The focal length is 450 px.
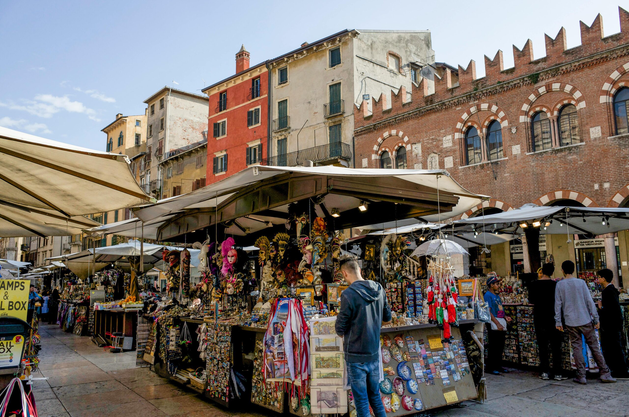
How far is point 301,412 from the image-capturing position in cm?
498

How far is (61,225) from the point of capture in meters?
6.83

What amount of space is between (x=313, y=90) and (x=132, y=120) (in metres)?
27.4

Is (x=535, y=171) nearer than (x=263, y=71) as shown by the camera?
Yes

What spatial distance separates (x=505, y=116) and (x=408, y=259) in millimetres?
12674

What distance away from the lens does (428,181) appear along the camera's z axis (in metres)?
5.79

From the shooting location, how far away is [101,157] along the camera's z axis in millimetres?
3623

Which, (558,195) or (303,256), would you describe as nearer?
(303,256)

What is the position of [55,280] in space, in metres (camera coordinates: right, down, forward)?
(-17.01, 4.75, 29.23)

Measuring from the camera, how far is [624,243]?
15.8m

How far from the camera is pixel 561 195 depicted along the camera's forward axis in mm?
15961

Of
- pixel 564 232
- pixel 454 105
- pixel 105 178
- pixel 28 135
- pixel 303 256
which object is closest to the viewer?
pixel 28 135

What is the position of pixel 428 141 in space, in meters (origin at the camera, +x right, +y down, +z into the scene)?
(5.13, -3.02, 20.11)

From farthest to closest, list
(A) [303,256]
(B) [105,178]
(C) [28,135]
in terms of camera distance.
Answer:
(A) [303,256]
(B) [105,178]
(C) [28,135]

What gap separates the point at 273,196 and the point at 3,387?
349 centimetres

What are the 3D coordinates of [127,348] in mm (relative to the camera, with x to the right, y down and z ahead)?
(-4663, 3470, 11094)

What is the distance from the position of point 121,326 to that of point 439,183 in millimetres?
9542

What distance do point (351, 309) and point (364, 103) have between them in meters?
20.1

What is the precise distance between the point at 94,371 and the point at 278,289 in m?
4.48

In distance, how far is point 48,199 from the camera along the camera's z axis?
5211mm

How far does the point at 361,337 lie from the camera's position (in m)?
4.20

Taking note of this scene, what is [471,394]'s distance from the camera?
5.64 meters

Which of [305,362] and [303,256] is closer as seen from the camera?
[305,362]
